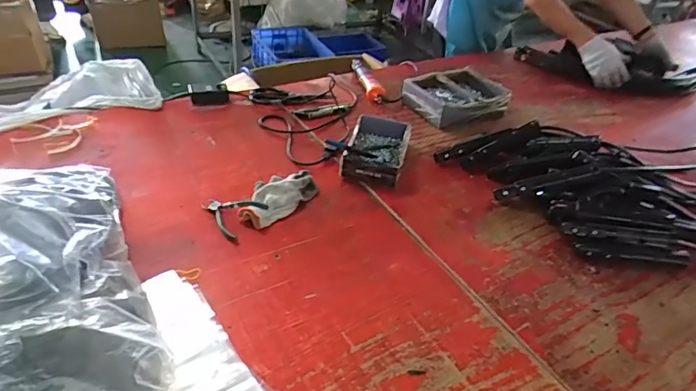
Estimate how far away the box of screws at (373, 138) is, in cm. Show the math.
Endpoints: (380, 117), (369, 178)
True span: about 13.3 cm
Span in the image = sqrt((380 - 369)^2 + (178 - 117)^2) = 62 px
Focal length: about 460 px
Depth = focal length * true span / span in the image = 460 * 13.3 / 62 = 98.7 cm
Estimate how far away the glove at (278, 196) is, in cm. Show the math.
Endpoints: (239, 216), (313, 178)
True span: about 15.8 cm
Span in the image = sqrt((313 - 239)^2 + (216 - 178)^2) = 83 px
Depth = focal length * true span / span in the image = 460 * 15.8 / 83 = 87.6 cm
